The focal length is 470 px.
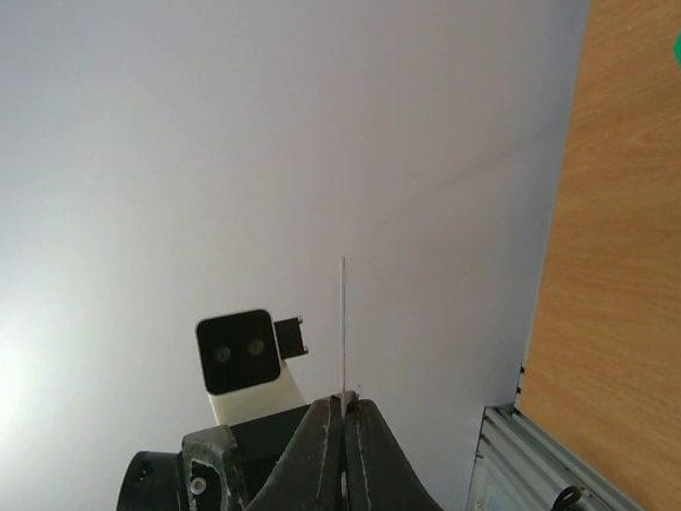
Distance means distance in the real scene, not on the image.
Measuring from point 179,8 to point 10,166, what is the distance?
0.964ft

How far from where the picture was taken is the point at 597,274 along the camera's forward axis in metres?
0.499

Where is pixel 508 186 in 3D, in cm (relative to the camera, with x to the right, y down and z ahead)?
(24.4, -10.0, 67.2)

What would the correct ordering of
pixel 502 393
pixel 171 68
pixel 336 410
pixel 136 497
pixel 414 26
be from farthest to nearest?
1. pixel 502 393
2. pixel 414 26
3. pixel 171 68
4. pixel 136 497
5. pixel 336 410

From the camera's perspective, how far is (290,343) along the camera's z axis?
0.863ft

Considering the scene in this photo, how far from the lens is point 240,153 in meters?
0.621

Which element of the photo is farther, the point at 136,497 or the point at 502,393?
the point at 502,393

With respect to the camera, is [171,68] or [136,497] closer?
[136,497]

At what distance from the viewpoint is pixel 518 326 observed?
694 millimetres

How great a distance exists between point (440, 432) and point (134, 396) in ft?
1.463

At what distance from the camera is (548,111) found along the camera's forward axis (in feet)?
2.188

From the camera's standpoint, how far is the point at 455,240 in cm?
67.0

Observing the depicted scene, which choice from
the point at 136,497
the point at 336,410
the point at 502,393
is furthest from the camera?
the point at 502,393

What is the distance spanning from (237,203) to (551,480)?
20.18 inches

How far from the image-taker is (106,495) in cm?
64.4

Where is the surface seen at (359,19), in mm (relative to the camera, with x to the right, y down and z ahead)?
(26, -320, 627)

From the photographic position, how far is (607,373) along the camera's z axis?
18.12 inches

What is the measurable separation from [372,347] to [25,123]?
543 millimetres

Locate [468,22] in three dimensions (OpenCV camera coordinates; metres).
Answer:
(0.178, -0.325, 0.645)

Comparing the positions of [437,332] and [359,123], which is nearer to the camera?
[359,123]

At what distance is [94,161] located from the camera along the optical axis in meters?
0.594

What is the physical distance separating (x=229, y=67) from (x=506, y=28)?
0.389 metres

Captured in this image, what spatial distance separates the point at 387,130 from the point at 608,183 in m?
0.285
